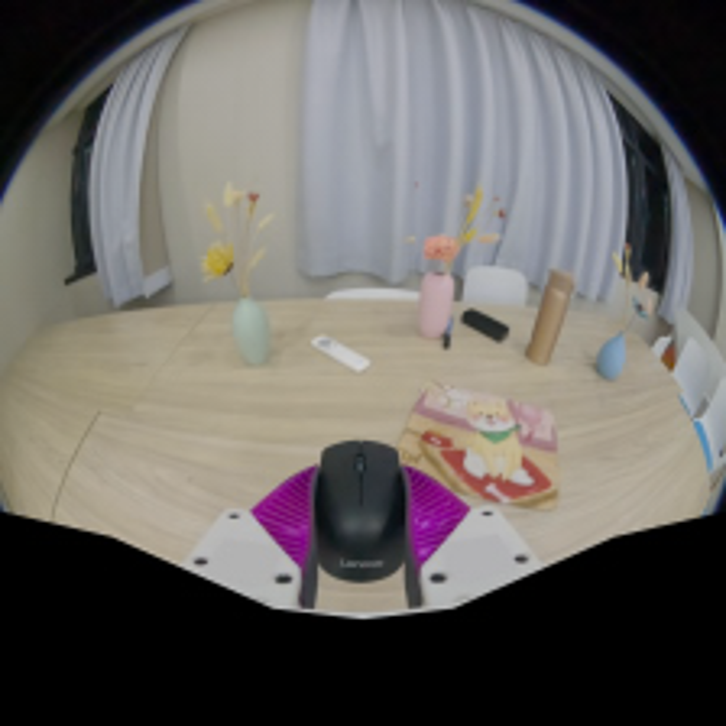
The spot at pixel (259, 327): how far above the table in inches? 3.5in
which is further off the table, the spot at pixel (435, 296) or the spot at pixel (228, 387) the spot at pixel (435, 296)
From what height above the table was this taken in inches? 12.9in
